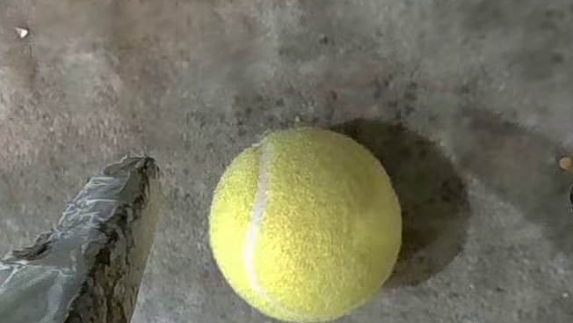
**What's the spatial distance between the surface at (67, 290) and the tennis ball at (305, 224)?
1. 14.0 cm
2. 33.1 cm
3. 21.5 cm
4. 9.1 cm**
4

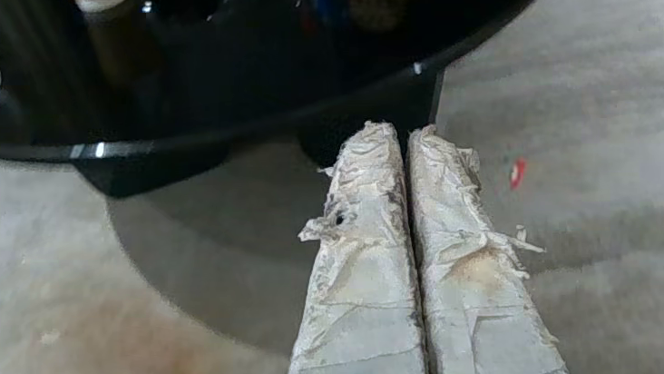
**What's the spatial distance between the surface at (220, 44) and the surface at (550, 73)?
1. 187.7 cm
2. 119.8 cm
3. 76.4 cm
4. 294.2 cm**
3

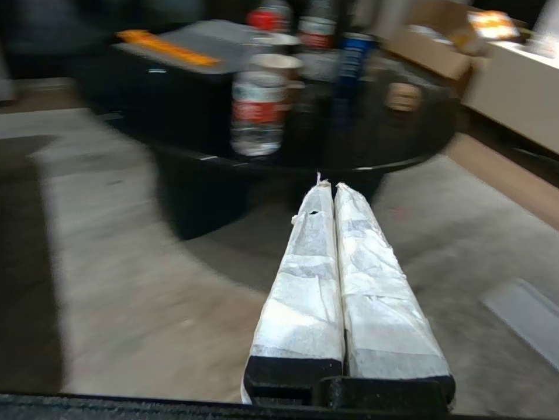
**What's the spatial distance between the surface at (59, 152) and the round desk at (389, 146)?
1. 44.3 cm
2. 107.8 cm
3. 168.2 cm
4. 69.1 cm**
2

